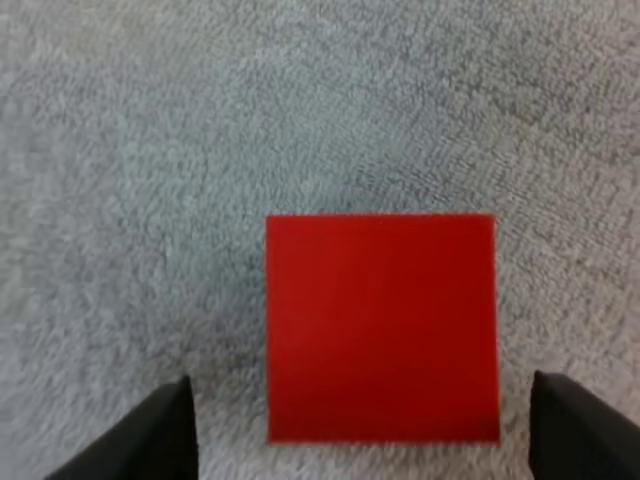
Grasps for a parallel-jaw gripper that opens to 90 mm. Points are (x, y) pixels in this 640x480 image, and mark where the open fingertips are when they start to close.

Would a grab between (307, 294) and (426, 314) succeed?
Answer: No

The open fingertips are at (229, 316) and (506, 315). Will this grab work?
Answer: Yes

